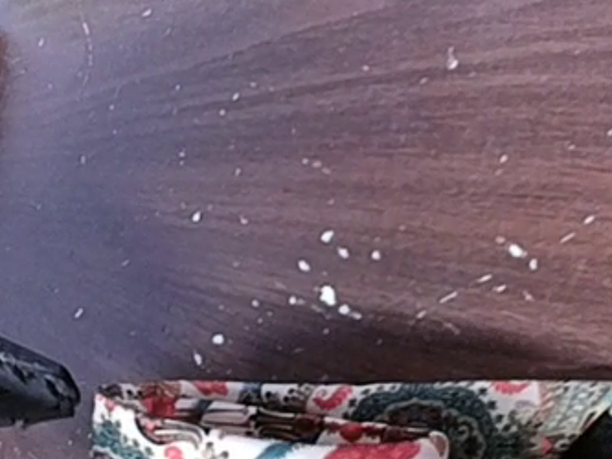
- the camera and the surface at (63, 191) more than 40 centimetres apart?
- nope
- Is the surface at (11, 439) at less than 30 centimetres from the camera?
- yep
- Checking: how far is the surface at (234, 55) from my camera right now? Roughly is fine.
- 21 centimetres
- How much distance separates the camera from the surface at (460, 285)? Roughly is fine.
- 13 centimetres
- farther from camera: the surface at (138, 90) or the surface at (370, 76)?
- the surface at (138, 90)
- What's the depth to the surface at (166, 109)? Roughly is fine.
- 23 centimetres
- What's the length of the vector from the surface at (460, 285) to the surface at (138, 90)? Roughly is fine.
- 17 centimetres
